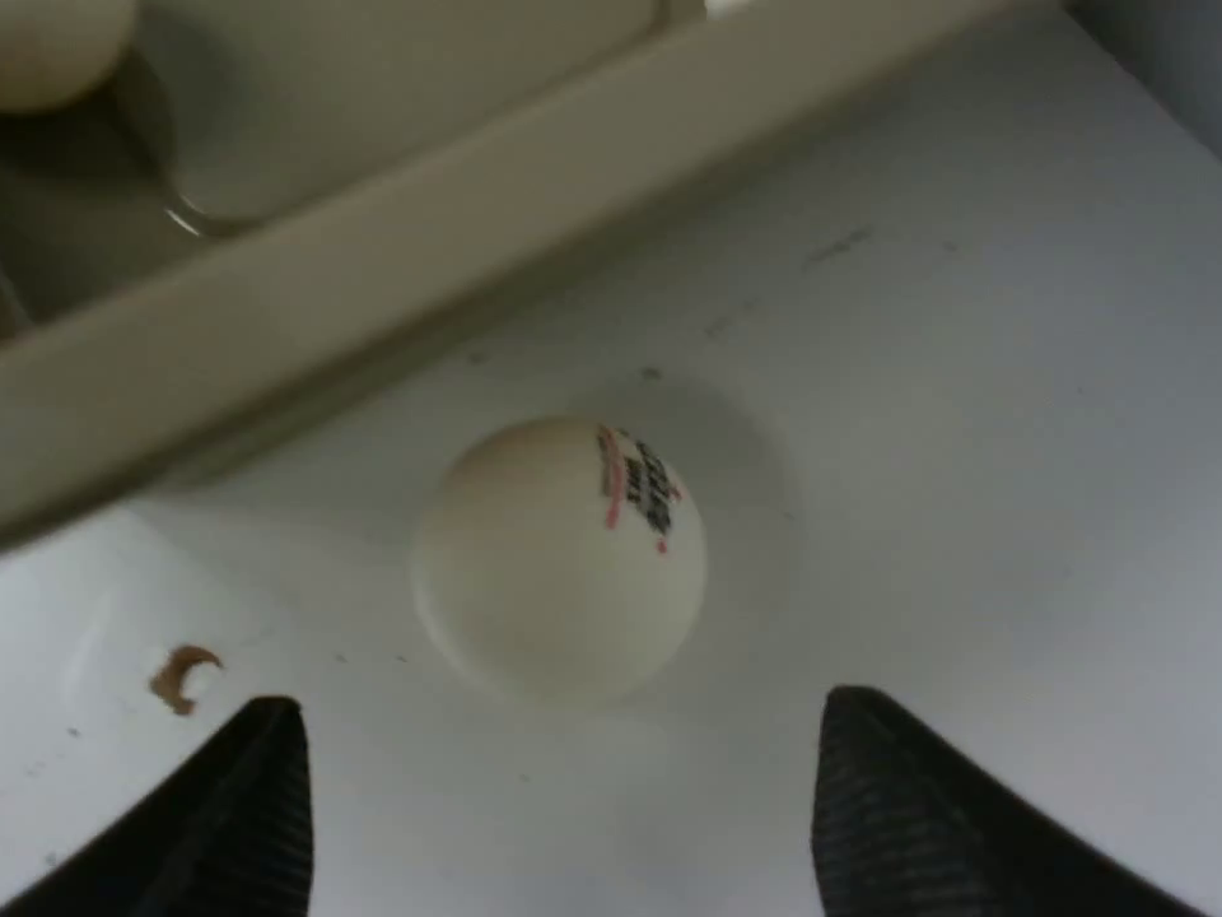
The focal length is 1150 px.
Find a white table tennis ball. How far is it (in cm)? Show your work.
Pixel: (558, 543)
Edges: (496, 693), (626, 435)
Apparent size = √((626 − 496)² + (693 − 435)²) = 289 px
True size ≈ 3.6 cm
Depth = focal length × true size ÷ apparent size = 1150 × 3.6 ÷ 289 = 14.3 cm
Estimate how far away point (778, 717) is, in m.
0.172
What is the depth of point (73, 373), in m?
0.087
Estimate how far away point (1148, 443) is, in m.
0.195
